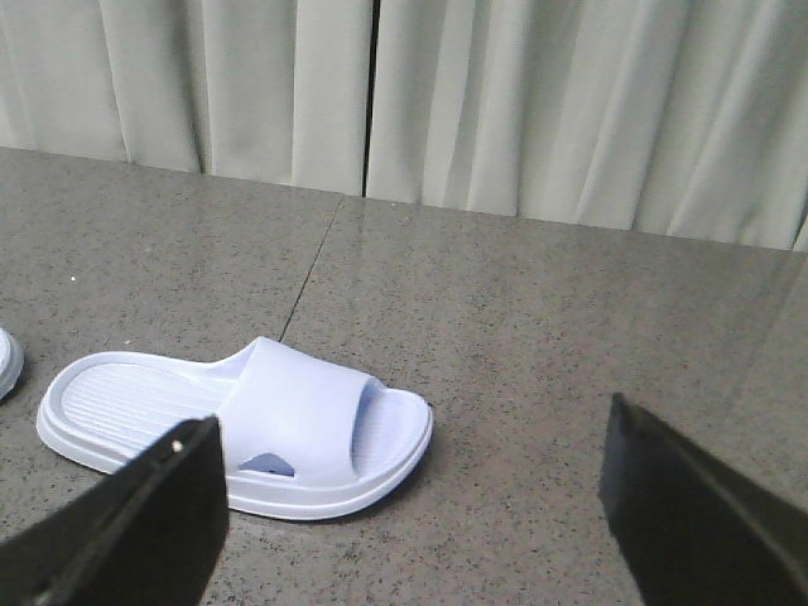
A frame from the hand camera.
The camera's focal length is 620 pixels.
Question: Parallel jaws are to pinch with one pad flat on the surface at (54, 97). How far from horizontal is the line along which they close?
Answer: Approximately 5°

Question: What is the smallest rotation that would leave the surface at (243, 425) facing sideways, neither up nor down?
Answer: Approximately 56°

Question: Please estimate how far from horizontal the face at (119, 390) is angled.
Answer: Approximately 6°

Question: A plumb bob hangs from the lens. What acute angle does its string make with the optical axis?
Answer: Approximately 57°

